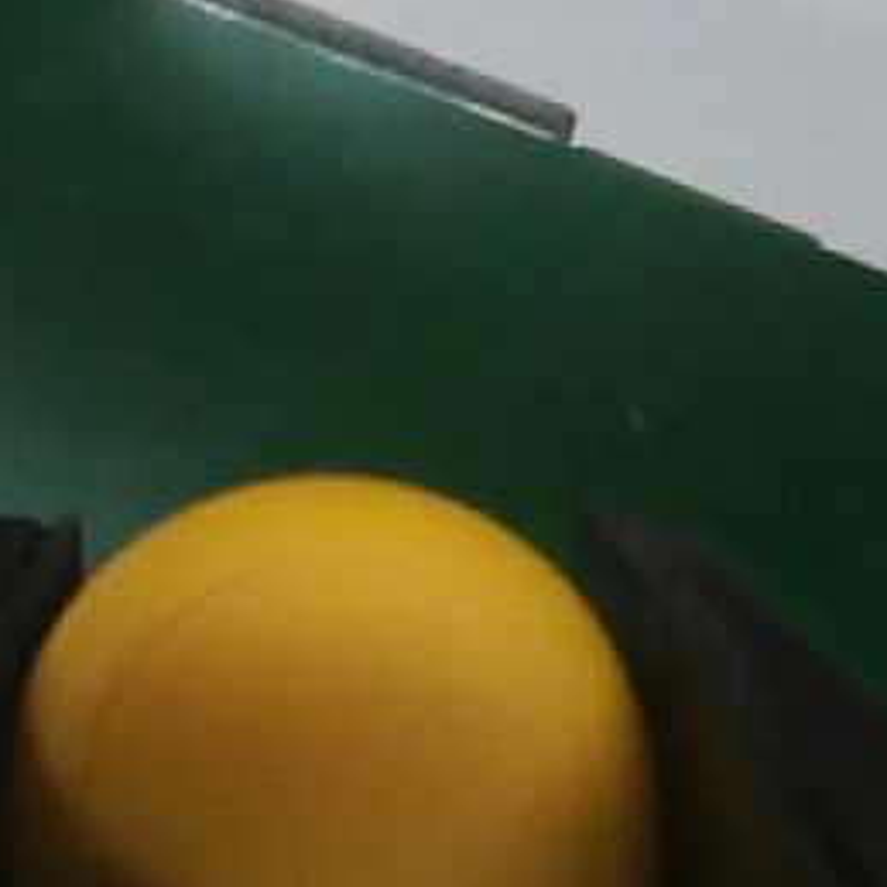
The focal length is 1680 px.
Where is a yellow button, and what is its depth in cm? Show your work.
Position in the image: (333, 833)
Opposite edges: (15, 809), (652, 809)
Span in the image = 652 - 15 = 637 px
True span ≈ 3.8 cm
Distance from the camera = focal length × true span / span in the image = 1680 × 3.8 / 637 = 10.0 cm
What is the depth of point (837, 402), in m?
0.194
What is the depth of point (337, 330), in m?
0.186
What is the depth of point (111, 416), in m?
0.179
